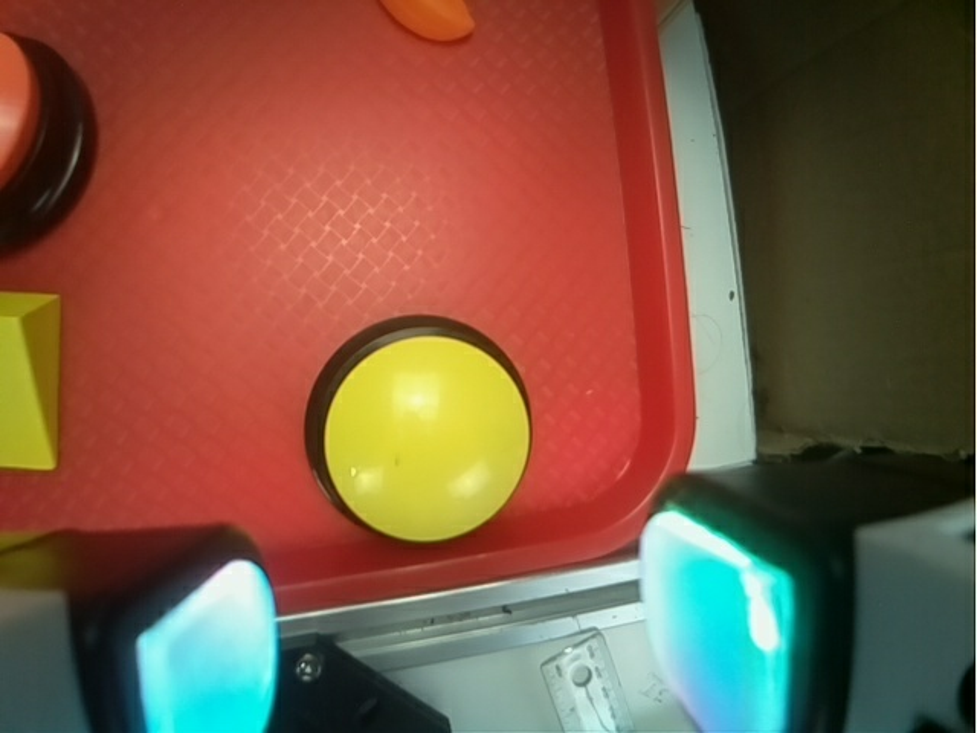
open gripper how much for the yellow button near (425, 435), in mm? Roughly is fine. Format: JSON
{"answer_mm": 76}
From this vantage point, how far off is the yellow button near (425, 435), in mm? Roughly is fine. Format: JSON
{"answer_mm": 164}
